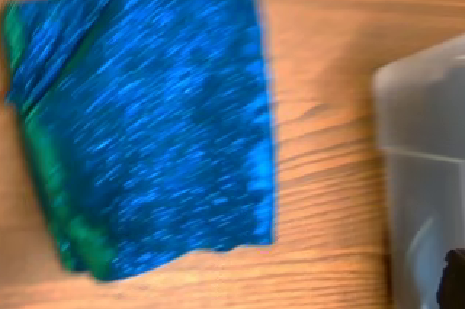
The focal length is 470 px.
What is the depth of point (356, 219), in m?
0.392
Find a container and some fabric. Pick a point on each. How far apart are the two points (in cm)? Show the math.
Container: pixel (451, 147), depth ≈ 31.7 cm
Fabric: pixel (138, 96), depth ≈ 27.7 cm
Difference in the image plane ≈ 20.7 cm
Depth difference = 31.7 - 27.7 = 4.0 cm
Total distance = √(difference in the image plane² + depth difference²) = √(20.7² + 4.0²) = 21.1 cm
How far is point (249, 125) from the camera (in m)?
0.307
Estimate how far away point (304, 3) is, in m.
0.393
